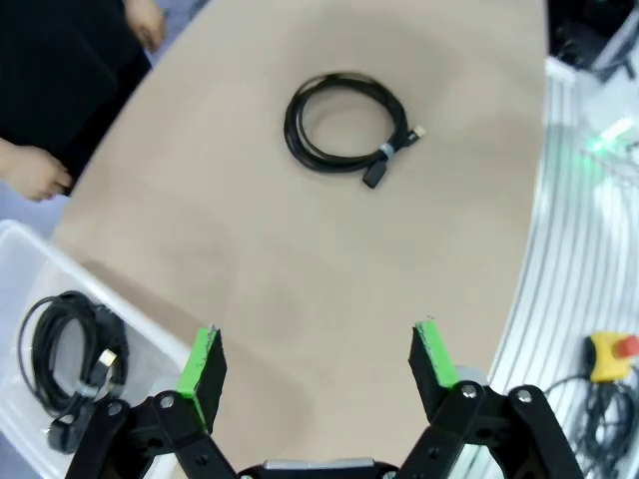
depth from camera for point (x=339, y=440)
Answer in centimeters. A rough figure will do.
It's roughly 35 centimeters from the lens.
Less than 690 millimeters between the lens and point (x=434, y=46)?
Yes
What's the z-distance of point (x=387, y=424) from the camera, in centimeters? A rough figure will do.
It's about 35 centimeters away.
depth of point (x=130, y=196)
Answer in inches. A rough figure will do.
Close to 17 inches.
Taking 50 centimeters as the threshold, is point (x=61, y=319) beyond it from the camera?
No
